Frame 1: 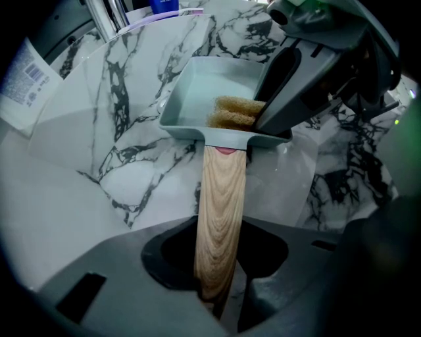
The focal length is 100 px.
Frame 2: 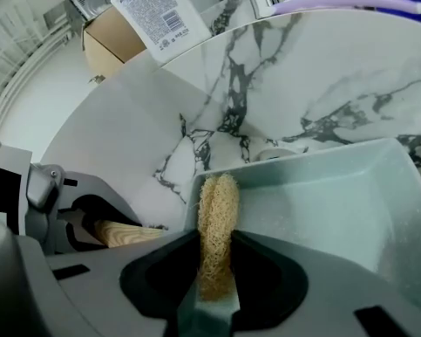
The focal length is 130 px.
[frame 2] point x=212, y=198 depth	4.4 inches
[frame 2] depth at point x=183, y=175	7.9 inches
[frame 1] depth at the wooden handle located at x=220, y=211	2.9 inches
